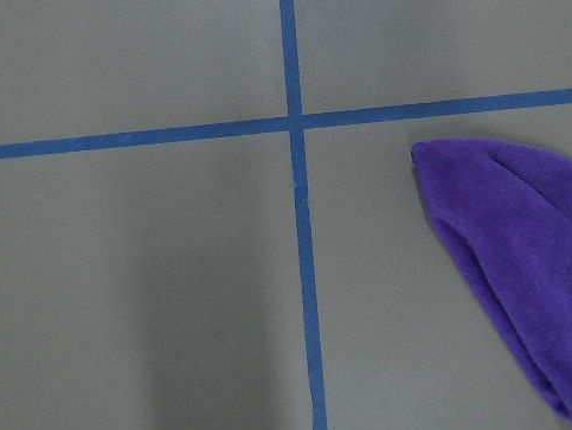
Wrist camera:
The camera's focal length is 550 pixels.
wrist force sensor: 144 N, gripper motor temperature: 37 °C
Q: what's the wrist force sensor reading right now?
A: the wrist force sensor reads 144 N.
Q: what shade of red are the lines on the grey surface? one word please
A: blue
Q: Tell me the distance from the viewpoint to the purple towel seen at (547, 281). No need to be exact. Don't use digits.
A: Three hundred forty-seven millimetres
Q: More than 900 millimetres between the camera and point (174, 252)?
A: No
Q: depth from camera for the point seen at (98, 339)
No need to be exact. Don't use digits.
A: Three hundred eighty-four millimetres
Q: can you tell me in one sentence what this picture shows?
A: a purple cloth lies at the right side of a plain grey surface marked with crossing blue lines.
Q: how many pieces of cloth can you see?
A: just one
